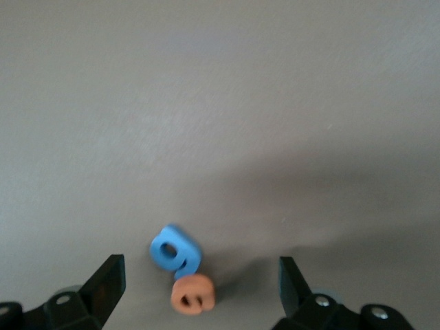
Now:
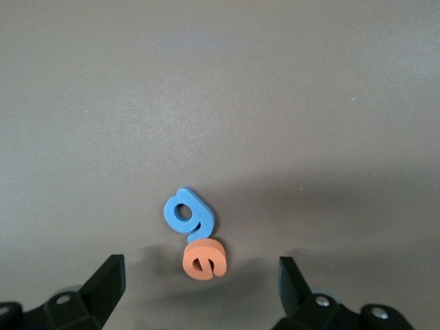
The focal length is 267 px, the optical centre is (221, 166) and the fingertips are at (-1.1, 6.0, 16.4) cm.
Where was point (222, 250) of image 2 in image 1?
[209, 286]
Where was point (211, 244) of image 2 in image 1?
[197, 281]
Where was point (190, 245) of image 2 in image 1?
[177, 282]
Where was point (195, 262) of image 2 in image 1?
[183, 300]
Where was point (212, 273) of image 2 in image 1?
[200, 308]
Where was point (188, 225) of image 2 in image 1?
[174, 263]
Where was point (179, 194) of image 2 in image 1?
[164, 234]
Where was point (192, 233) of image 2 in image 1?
[179, 269]
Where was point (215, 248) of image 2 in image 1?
[201, 285]
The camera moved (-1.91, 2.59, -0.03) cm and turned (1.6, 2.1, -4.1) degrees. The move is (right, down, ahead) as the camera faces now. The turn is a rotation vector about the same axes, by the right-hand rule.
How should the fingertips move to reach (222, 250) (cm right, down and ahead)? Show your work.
Same point in image 1: (209, 286)
Lens distortion: small
Without the rotation = (209, 286) rotated by (-1.6, -2.1, 4.1) degrees = (190, 294)
Parallax in y = 294 - 250 = 44 px
Pixels from centre = 294 - 166 = 128 px
Depth = (focal length * move down - pixels from centre * move ahead) / parallax = (267 * 2.59 - 128 * (-0.03)) / 44 = (691.53 - (-3.84)) / 44 = 695.37 / 44 = 15.8 cm
Right of the camera = (x - centre x) * depth / focal length = (222 - 221) * 15.8 / 267 = 0.1 cm
Down from the camera = (y - centre y) * depth / focal length = (250 - 166) * 15.8 / 267 = 5.0 cm
Offset = (right, down, depth) - fingertips = (0.1, 5.0, 15.8) - (-1.1, 6.0, 16.4) = (1.2, -1.0, -0.6) cm
Is that point where the fingertips would close? yes
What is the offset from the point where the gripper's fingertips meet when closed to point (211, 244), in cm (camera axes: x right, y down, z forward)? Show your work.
Same point in image 1: (197, 281)
Lens distortion: small
Without the rotation = (197, 281) rotated by (-1.6, -2.1, 4.1) degrees = (178, 288)
Parallax in y = 288 - 244 = 44 px
Pixels from centre = 288 - 166 = 122 px
Depth = (focal length * move down - pixels from centre * move ahead) / parallax = (267 * 2.59 - 122 * (-0.03)) / 44 = (691.53 - (-3.66)) / 44 = 695.19 / 44 = 15.8 cm
Right of the camera = (x - centre x) * depth / focal length = (211 - 221) * 15.8 / 267 = -0.6 cm
Down from the camera = (y - centre y) * depth / focal length = (244 - 166) * 15.8 / 267 = 4.6 cm
Offset = (right, down, depth) - fingertips = (-0.6, 4.6, 15.8) - (-1.1, 6.0, 16.4) = (0.5, -1.4, -0.6) cm
Is that point where the fingertips would close? maybe
